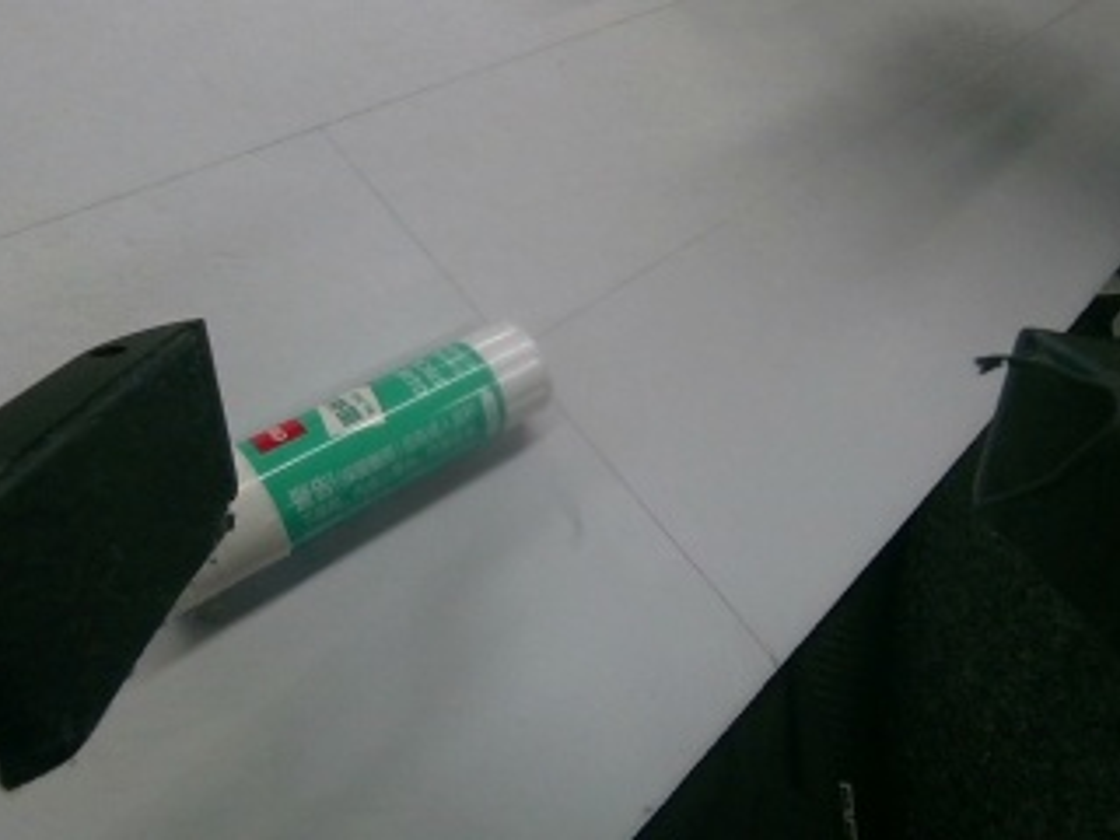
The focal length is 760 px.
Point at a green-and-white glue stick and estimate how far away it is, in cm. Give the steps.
Location: (369, 442)
Opposite edges: (316, 407), (369, 502)
Size in the image = sqrt((369 - 316)^2 + (502 - 407)^2) = 109 px
Actual size: about 2.3 cm
Depth = focal length * actual size / size in the image = 760 * 2.3 / 109 = 16.0 cm
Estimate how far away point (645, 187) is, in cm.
25.4
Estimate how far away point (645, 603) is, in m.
0.188
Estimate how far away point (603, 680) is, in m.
0.176
